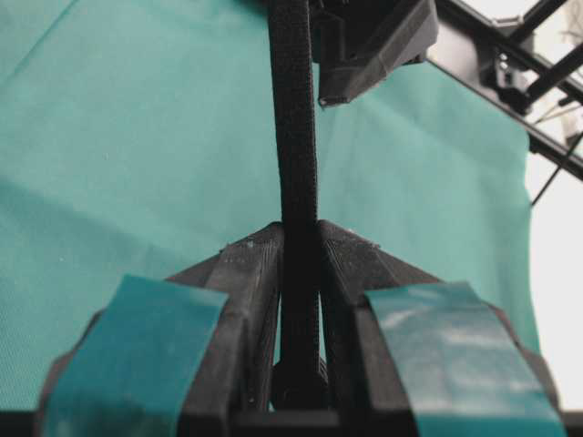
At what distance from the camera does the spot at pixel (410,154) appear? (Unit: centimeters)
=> 61.6 cm
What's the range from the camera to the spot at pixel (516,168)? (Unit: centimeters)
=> 72.0 cm
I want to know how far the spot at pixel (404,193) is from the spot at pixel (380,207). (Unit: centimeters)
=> 4.4 cm
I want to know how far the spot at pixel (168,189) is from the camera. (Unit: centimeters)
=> 43.9 cm
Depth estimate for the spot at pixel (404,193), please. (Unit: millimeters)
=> 577 mm
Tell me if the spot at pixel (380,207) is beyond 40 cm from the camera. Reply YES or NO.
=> YES
